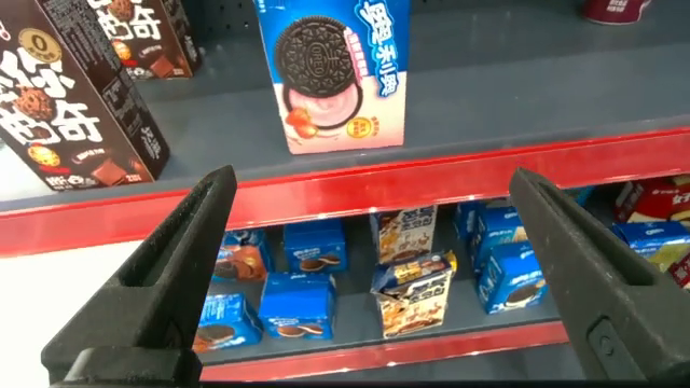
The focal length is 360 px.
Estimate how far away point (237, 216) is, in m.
0.286
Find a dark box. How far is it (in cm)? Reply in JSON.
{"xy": [80, 130], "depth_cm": 24.1}
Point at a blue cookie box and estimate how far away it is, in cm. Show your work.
Location: (298, 298)
Endpoints: (261, 305), (334, 306)
Span in the image = √((334 − 261)² + (306 − 305)²) = 73 px
Physical span ≈ 11.2 cm
Distance = focal length × physical span / span in the image = 360 × 11.2 / 73 = 55.2 cm
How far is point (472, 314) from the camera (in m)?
0.583
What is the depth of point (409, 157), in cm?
27.7
